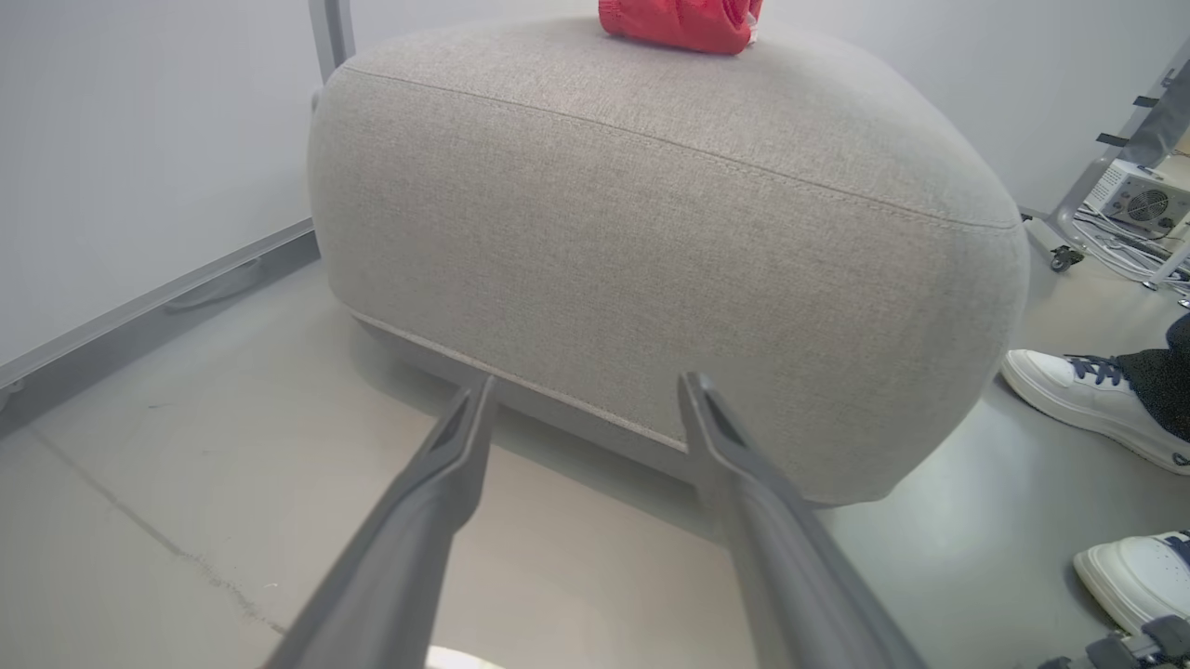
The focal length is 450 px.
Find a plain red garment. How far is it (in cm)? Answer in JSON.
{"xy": [712, 21], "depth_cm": 31.2}
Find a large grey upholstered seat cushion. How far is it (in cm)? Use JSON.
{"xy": [621, 212], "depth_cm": 27.1}
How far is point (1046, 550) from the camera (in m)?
0.430
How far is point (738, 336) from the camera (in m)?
0.275
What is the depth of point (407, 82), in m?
0.312
